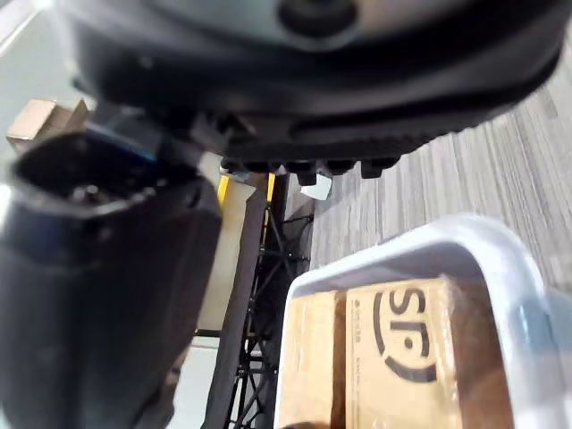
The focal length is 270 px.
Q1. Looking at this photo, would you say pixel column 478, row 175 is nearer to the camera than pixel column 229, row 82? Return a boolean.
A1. false

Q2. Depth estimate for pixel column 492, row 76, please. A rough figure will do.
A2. 5 cm

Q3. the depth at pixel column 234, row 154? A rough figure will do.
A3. 7 cm

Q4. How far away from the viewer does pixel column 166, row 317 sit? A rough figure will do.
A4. 6 cm

